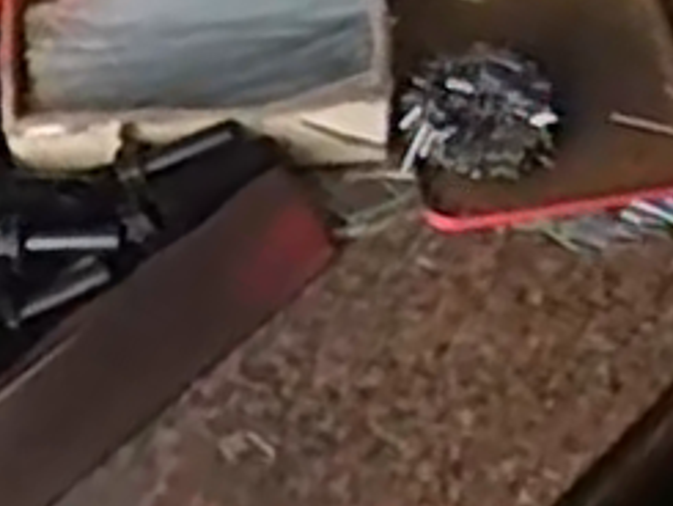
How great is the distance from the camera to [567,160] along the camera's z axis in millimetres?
563

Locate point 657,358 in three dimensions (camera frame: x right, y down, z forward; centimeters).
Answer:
(10.1, 3.3, 52.0)

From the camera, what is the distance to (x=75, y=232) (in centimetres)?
53.0

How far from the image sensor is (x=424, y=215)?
1.810ft

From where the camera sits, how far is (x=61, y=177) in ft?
1.774

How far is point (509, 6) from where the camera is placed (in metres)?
0.608

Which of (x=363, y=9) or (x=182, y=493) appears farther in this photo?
(x=363, y=9)

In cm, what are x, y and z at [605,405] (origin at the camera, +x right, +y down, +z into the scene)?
(8.3, 4.7, 51.1)

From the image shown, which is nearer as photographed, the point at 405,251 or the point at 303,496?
the point at 303,496

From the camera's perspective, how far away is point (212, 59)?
1.901 feet

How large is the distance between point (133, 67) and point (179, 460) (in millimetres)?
146

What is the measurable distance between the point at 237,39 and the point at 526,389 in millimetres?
162

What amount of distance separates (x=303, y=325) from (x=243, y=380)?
2.7cm

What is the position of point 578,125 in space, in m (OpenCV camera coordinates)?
(0.084, -0.044, 0.574)

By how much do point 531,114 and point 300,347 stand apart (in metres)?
0.113

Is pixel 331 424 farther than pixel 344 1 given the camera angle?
No

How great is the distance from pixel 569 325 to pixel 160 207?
0.136 m

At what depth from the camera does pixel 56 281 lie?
1.747 ft

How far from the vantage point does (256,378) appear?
52.8cm

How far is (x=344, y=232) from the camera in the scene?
55.7 centimetres

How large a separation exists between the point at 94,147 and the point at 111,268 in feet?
0.136
